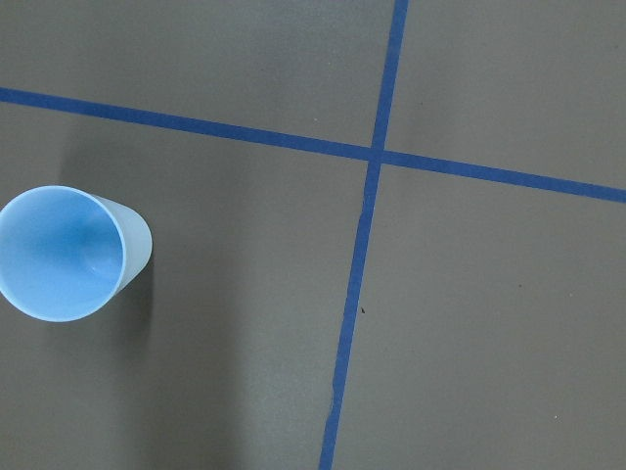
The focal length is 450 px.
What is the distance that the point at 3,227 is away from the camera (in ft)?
0.84

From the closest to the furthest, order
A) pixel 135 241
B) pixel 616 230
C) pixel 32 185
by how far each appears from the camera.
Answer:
pixel 135 241, pixel 32 185, pixel 616 230

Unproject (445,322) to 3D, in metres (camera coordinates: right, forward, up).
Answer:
(0.104, 0.354, -0.070)

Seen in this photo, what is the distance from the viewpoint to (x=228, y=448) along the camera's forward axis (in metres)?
0.35

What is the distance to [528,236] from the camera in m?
0.35

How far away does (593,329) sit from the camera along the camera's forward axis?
14.18 inches

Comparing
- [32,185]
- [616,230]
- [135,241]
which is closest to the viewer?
[135,241]

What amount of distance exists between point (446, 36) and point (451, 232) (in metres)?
0.15

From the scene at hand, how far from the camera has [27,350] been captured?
1.115 feet

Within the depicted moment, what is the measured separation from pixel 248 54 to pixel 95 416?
0.30 metres

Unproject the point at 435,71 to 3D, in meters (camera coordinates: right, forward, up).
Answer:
(0.092, 0.340, 0.122)

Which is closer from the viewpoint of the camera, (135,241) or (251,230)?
(135,241)

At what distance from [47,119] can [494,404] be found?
40.6 centimetres

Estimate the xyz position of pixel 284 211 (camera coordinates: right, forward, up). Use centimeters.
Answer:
(-2.2, 34.2, 1.7)

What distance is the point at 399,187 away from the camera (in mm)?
345

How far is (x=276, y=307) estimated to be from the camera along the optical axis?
347 millimetres

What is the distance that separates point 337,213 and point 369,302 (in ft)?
0.24

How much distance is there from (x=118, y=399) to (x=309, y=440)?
0.494 ft

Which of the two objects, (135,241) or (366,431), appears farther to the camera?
(366,431)

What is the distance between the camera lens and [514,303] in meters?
0.36

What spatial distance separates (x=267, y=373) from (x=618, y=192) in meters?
0.31

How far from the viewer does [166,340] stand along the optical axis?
0.34 meters

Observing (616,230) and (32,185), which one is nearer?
(32,185)
